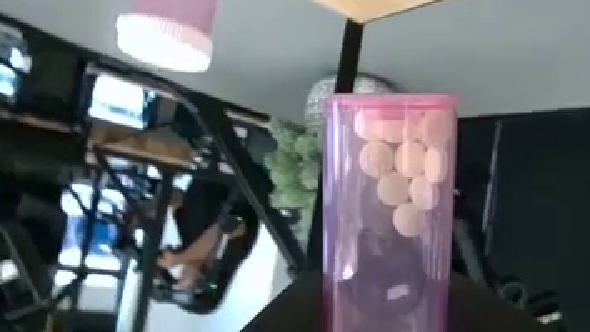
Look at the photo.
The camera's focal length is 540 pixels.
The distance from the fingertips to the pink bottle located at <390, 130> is 0.04 meters.
